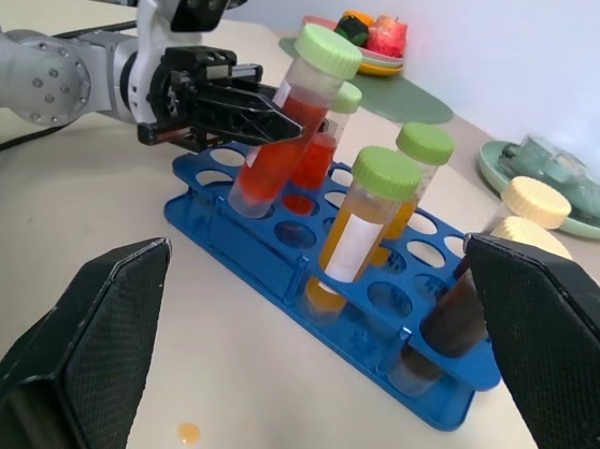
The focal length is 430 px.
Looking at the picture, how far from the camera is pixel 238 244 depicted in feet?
0.897

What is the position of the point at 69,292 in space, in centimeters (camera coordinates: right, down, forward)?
(-3.7, 1.1, 6.6)

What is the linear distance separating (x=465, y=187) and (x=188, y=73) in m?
0.370

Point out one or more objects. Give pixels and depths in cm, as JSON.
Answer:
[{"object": "red tube", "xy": [286, 158], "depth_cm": 24.3}]

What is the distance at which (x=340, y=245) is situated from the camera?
23.1 centimetres

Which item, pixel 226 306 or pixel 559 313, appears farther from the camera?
pixel 226 306

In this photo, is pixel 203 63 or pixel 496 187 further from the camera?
pixel 496 187

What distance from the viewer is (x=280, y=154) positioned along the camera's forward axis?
240 mm

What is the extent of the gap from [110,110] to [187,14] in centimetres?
9.1

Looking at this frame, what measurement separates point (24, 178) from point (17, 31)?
0.098m

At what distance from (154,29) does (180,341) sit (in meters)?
0.180

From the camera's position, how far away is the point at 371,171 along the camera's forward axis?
20.5 cm

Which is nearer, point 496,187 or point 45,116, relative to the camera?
point 45,116

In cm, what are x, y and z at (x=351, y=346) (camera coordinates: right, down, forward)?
(3.1, 7.4, 25.9)

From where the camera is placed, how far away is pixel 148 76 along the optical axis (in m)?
0.254

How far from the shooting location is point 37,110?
0.856ft

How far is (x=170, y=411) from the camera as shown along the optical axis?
201 millimetres

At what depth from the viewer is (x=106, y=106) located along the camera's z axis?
0.943 ft
